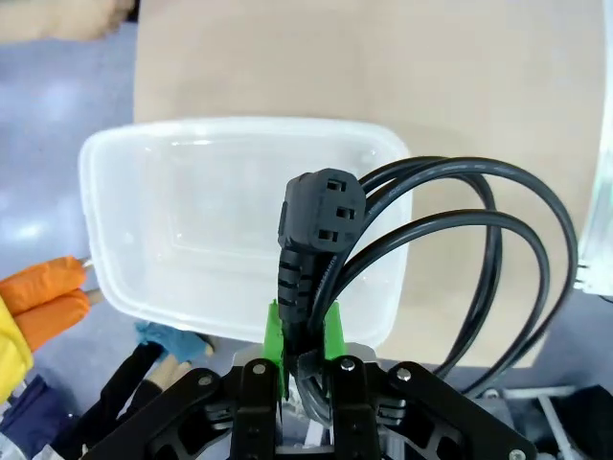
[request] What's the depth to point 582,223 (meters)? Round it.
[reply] 0.3 meters
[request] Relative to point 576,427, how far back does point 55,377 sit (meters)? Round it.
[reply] 1.0 meters
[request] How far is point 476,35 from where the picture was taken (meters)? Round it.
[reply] 0.3 meters
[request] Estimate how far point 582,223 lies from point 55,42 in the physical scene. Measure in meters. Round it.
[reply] 2.2 meters
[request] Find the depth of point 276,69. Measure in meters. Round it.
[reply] 0.4 meters
